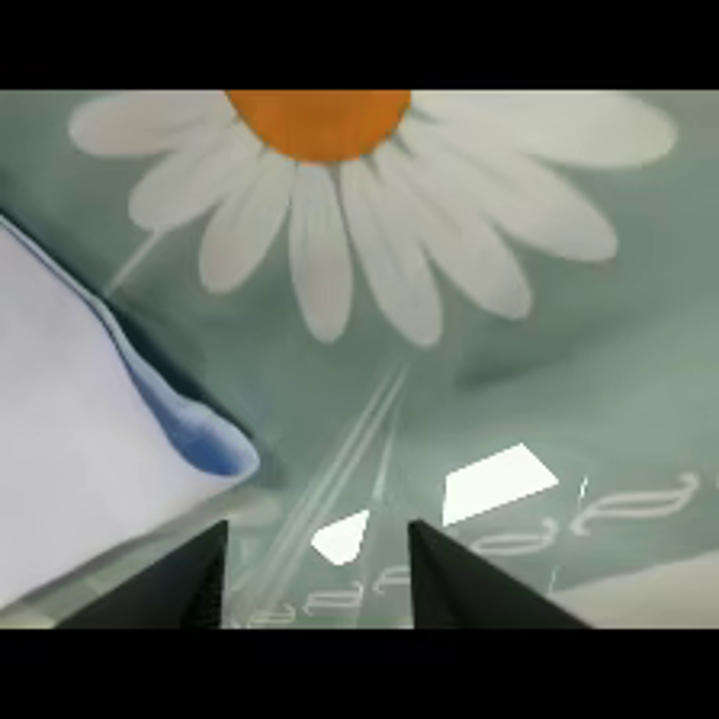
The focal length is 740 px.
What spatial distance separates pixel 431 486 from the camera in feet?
0.68

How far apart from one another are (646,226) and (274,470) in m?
0.13

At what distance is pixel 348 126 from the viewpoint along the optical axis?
148mm

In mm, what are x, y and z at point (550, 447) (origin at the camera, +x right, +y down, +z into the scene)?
(59, 12, 184)

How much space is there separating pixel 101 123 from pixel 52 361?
8.4 cm

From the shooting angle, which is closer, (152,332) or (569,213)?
(569,213)

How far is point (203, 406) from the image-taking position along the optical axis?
0.726 feet

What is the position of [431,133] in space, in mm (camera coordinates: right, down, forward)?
(23, -52, 144)

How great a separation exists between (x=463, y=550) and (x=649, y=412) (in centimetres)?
5.2

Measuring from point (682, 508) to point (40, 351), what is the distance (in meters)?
0.18

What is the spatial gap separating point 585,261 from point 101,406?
15.2 centimetres

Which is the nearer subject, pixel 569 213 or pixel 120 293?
pixel 569 213

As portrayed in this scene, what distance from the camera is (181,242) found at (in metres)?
0.18

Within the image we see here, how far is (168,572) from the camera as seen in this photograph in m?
0.16

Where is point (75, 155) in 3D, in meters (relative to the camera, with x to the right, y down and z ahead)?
(-0.057, -0.059, 0.179)

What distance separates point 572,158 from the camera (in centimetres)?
13.7

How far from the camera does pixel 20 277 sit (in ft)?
0.69

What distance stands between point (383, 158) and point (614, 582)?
5.26 inches

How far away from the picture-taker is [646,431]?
170 millimetres

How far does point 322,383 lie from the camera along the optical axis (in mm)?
198
